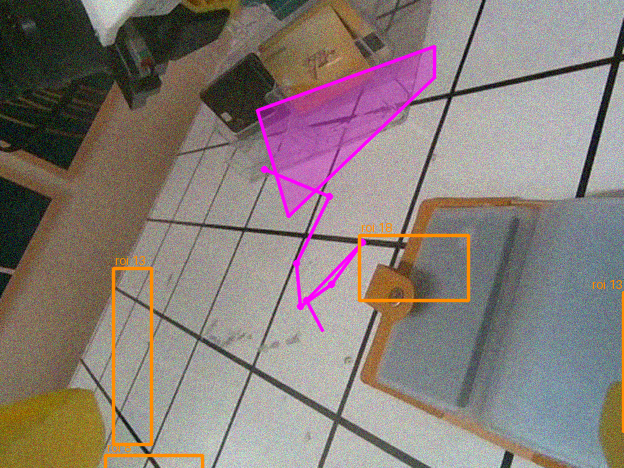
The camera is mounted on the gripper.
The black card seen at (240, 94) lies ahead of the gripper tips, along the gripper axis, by 36 centimetres.
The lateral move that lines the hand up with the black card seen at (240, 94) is 8 centimetres left.
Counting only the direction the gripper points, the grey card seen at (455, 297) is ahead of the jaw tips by 13 centimetres.
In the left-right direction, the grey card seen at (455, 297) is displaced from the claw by 5 centimetres right.
